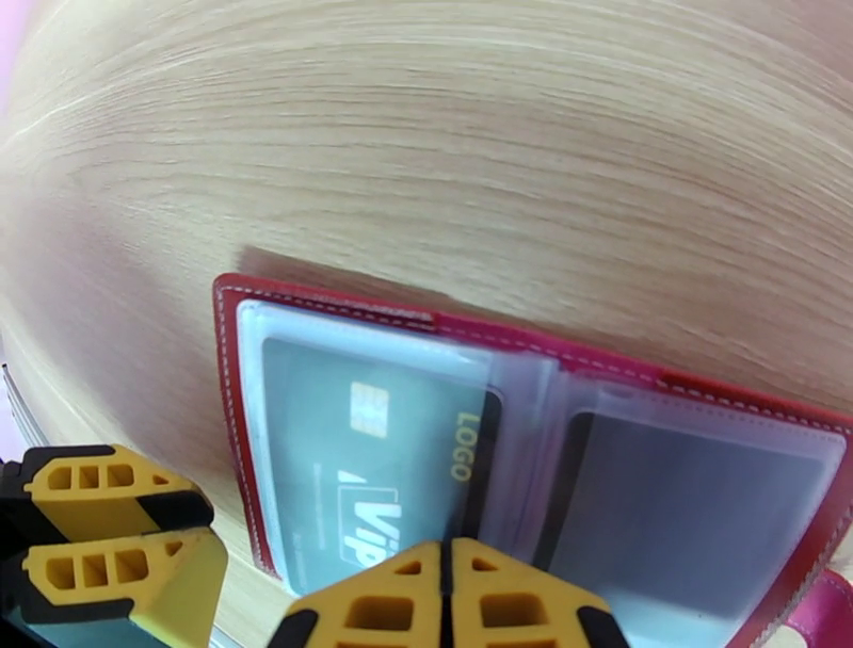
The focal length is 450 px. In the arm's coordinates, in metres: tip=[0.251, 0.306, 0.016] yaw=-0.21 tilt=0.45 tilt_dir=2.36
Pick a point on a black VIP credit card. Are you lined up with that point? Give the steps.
Black VIP credit card: at (383, 447)
Going straight down, the gripper lands at: (470, 531)
Gap right in the picture ≈ -0.015 m
Gap up in the picture ≈ 0.024 m
Picture right, in the arm's axes = (cos(yaw), sin(yaw)) = (cos(-0.21), sin(-0.21)) = (0.978, -0.208)
Picture up, in the arm's axes = (-sin(yaw), cos(yaw)) = (0.208, 0.978)
Move = gap right × picture right + gap up × picture up = -0.015 × (0.978, -0.208) + 0.024 × (0.208, 0.978) = (-0.010, 0.027) m
New position = tip + move = (0.251, 0.306) + (-0.010, 0.027) = (0.241, 0.333) m
Length of the move = √((-0.010)² + 0.027²) = 0.029 m
Lined up (within 0.02 m)? 0.029 ≥ 0.02, so no
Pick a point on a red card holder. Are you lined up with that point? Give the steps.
Red card holder: at (691, 390)
Going straight down, the gripper lands at: (470, 531)
Gap right in the picture ≈ 0.042 m
Gap up in the picture ≈ 0.043 m
Picture right, in the arm's axes = (cos(yaw), sin(yaw)) = (cos(-0.21), sin(-0.21)) = (0.978, -0.208)
Picture up, in the arm's axes = (-sin(yaw), cos(yaw)) = (0.208, 0.978)
Move = gap right × picture right + gap up × picture up = 0.042 × (0.978, -0.208) + 0.043 × (0.208, 0.978) = (0.050, 0.033) m
New position = tip + move = (0.251, 0.306) + (0.050, 0.033) = (0.301, 0.339) m
Length of the move = √(0.050² + 0.033²) = 0.060 m
Lined up (within 0.02 m)? 0.060 ≥ 0.02, so no
